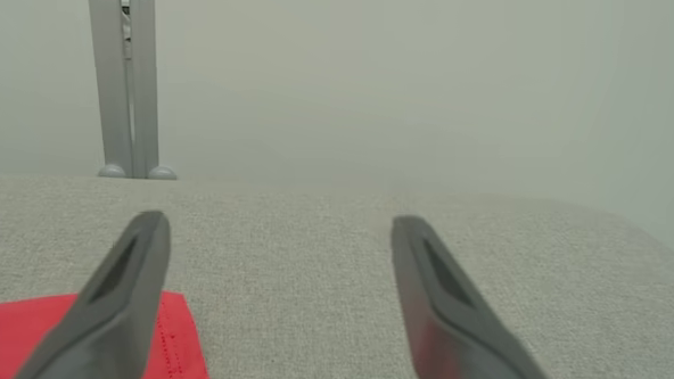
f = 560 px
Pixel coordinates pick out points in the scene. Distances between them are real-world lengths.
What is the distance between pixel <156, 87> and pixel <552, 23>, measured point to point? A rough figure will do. Looks like 503 millimeters.
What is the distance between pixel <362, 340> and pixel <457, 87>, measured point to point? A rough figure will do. Looks like 517 millimeters.
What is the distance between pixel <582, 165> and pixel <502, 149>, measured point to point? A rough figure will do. Looks like 121 millimeters.
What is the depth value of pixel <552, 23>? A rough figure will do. Roughly 734 millimeters.
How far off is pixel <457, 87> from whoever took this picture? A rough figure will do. It's 756 millimeters away.
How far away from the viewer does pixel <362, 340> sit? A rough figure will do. 306 millimeters or so.
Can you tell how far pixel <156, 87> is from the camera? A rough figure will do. That's 701 millimeters.
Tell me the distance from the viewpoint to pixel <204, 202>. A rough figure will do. That's 425 millimeters.
